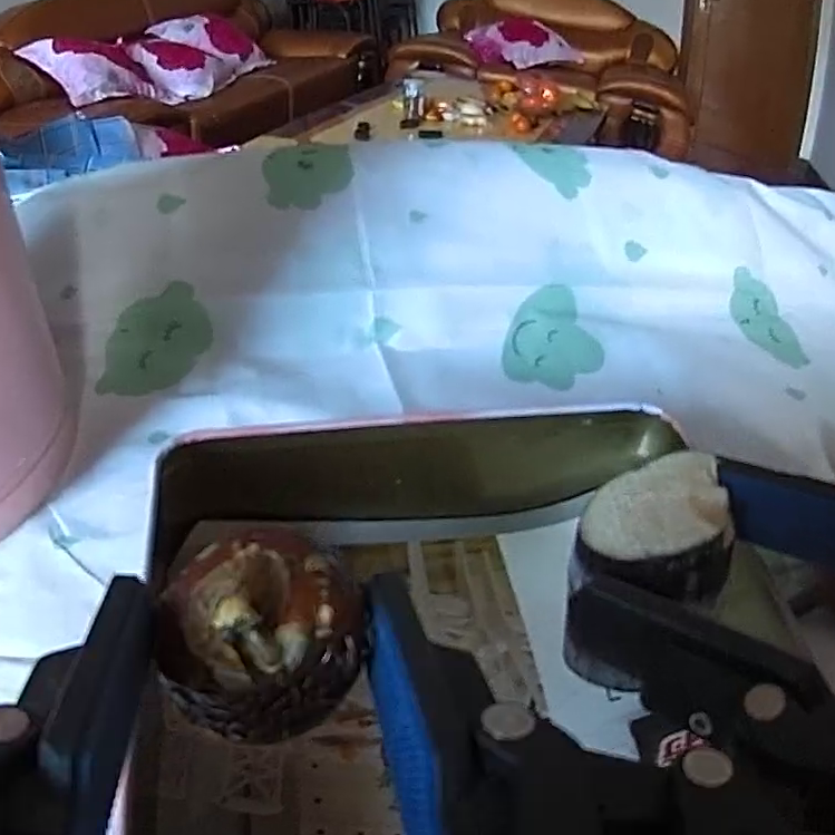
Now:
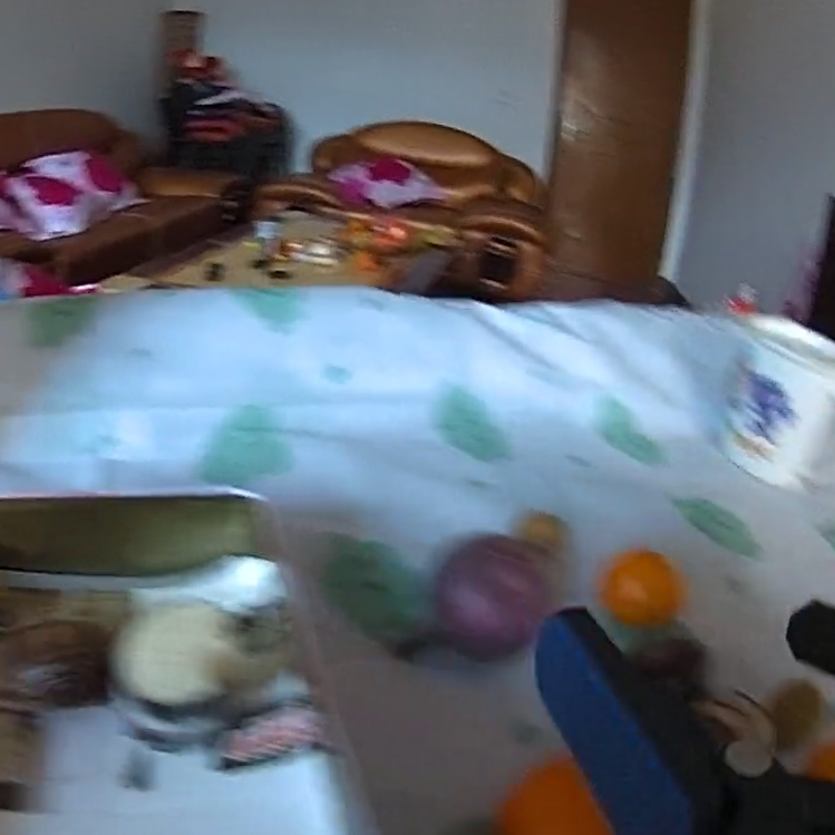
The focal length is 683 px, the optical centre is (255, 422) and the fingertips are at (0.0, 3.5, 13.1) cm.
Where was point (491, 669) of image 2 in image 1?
out of view
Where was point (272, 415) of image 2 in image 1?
[573, 297]
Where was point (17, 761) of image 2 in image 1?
[395, 819]
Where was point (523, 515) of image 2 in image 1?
[834, 433]
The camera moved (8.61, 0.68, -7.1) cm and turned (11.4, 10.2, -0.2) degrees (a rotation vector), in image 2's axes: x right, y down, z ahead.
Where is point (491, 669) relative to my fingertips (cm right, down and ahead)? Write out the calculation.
In image 1: out of view, so can't triangulate
Depth by eye ≈ 24.0 cm
Right of the camera ≈ 9.1 cm
Down from the camera ≈ 9.5 cm
From the fingertips = (right, down, depth) - fingertips = (9.1, 9.5, 24.0) - (0.0, 3.5, 13.1) = (9.1, 6.0, 10.9) cm
Would the fingertips close on that exact spot? no
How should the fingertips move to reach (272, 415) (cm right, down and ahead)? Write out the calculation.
In image 1: (573, 297)
Lens distortion: too large to triangulate
Depth by eye ≈ 39.5 cm
Right of the camera = (x - centre x) * depth / focal length = (272 - 255) * 39.5 / 683 = 1.0 cm
Down from the camera = (y - centre y) * depth / focal length = (415 - 422) * 39.5 / 683 = -0.4 cm
From the fingertips = (right, down, depth) - fingertips = (1.0, -0.4, 39.5) - (0.0, 3.5, 13.1) = (1.0, -3.9, 26.4) cm
Would the fingertips close on that exact spot? no
